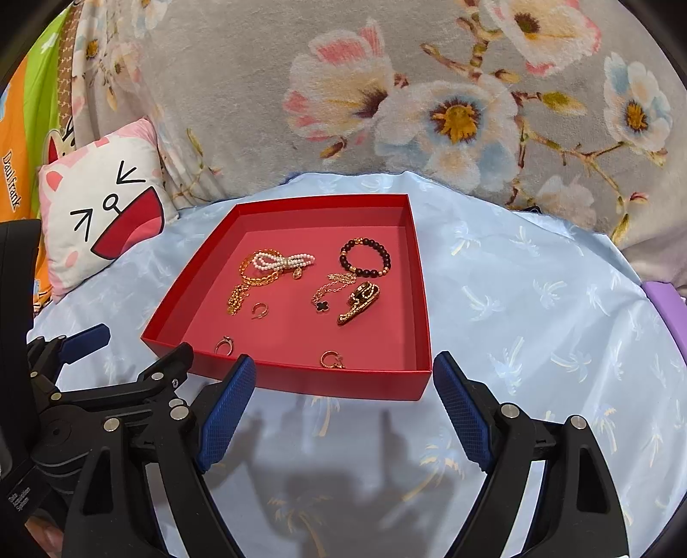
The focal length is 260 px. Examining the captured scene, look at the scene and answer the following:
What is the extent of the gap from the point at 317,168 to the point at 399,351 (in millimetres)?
345

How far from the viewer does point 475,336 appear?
221 mm

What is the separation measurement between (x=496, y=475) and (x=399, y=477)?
12.6 centimetres

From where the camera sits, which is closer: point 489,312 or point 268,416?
point 268,416

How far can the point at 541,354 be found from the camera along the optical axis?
0.195 m

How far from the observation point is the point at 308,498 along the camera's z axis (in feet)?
0.433

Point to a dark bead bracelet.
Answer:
(365,257)

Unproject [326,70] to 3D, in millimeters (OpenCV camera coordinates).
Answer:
(-27, -306, 279)

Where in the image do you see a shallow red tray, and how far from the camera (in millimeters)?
[326, 379], 169 millimeters

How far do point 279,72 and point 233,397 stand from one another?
42.2 cm

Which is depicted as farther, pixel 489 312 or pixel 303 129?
pixel 303 129

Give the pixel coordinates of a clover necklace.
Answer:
[322,306]

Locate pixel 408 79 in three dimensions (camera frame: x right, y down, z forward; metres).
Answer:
(0.085, -0.279, 0.266)

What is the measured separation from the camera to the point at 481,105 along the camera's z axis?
258mm

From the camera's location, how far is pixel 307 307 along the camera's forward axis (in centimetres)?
26.3

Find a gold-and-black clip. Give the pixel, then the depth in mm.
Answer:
[358,302], 249 mm

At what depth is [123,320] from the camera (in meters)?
0.271

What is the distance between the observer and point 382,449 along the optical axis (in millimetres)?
158

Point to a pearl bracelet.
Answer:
(283,261)

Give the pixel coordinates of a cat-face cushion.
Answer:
(99, 214)

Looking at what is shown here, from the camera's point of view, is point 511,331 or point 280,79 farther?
point 280,79

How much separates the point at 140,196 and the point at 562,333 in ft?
2.379

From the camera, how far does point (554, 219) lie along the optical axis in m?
0.318
